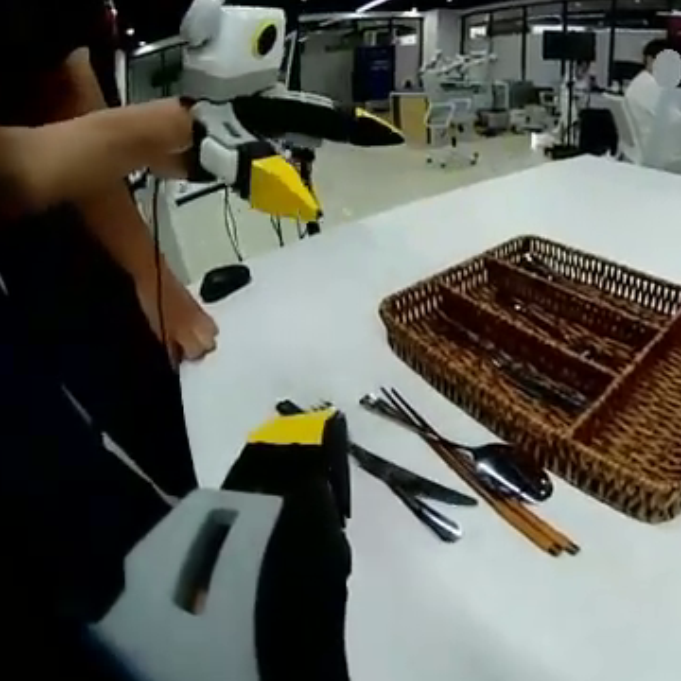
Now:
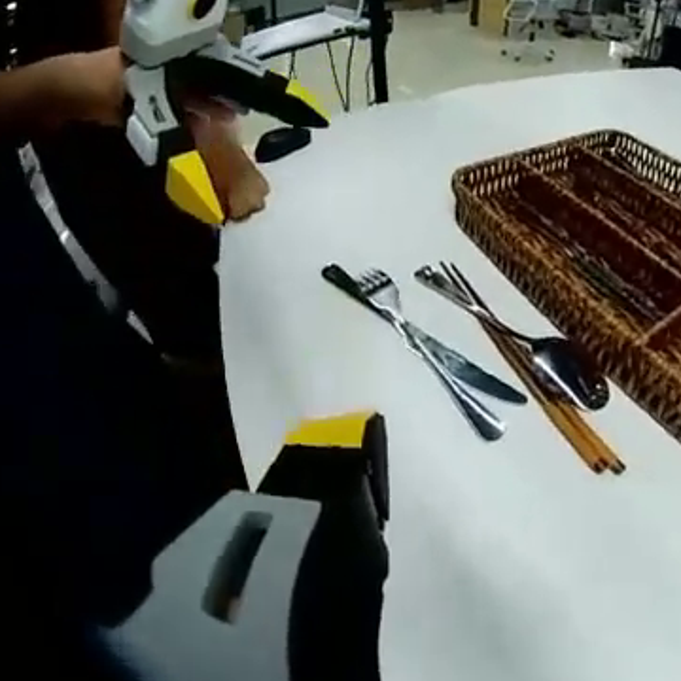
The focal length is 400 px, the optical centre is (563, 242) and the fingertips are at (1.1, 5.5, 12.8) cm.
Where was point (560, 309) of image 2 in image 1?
[493, 416]
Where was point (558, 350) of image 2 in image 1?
[499, 454]
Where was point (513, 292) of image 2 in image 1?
[450, 407]
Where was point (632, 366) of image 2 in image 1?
[566, 457]
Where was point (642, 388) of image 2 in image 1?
[580, 475]
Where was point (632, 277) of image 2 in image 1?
[558, 374]
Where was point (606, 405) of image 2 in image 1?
[551, 495]
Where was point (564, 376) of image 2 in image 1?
[508, 475]
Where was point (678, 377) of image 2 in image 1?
[607, 460]
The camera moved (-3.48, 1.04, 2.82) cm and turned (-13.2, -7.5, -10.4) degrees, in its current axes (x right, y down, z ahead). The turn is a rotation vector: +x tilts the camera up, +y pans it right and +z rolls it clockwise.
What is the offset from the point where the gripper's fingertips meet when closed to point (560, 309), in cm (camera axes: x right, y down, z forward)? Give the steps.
In image 1: (493, 416)
Lens distortion: too large to triangulate
Estimated depth ≈ 33.4 cm
Right of the camera = (x - centre x) · depth / focal length = (560 - 563) · 33.4 / 400 = -0.3 cm
Down from the camera = (y - centre y) · depth / focal length = (309 - 242) · 33.4 / 400 = 5.6 cm
Offset = (right, down, depth) - fingertips = (-0.3, 5.6, 33.4) - (1.1, 5.5, 12.8) = (-1.4, 0.1, 20.6) cm
Between the fingers? no
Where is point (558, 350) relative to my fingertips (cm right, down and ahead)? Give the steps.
In image 1: (499, 454)
Lens distortion: too large to triangulate
Estimated depth ≈ 31.3 cm
Right of the camera ≈ -0.3 cm
Down from the camera ≈ 8.7 cm
Offset = (right, down, depth) - fingertips = (-0.3, 8.7, 31.3) - (1.1, 5.5, 12.8) = (-1.4, 3.2, 18.5) cm
Between the fingers? no
